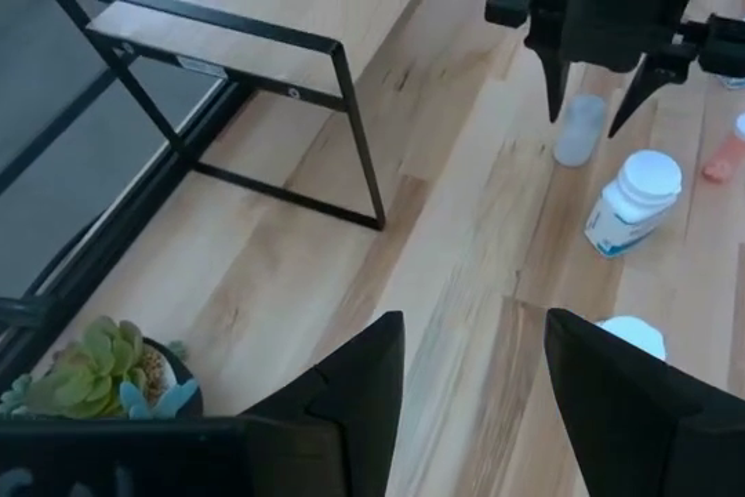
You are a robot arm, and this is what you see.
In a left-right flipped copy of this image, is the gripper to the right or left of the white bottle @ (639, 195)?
right
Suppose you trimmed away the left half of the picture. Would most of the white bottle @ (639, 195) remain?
yes
